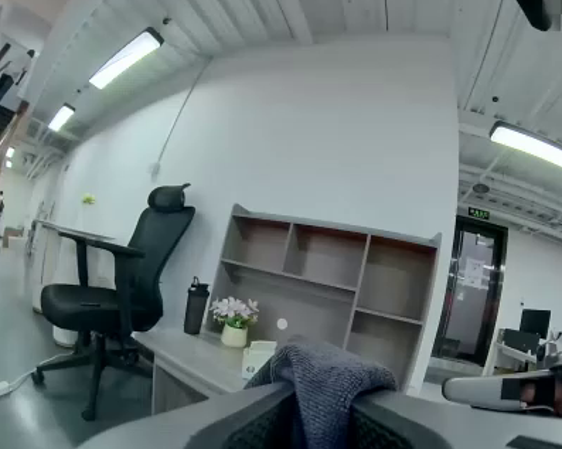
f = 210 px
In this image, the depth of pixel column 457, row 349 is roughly 2.14 m.
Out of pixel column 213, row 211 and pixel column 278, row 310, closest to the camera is pixel column 278, row 310.
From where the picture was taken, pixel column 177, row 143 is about 1.62 m away.
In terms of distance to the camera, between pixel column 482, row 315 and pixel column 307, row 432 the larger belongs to pixel column 482, row 315.
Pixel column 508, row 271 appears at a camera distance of 2.11 m.
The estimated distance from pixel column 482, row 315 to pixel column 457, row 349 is 0.65 m.
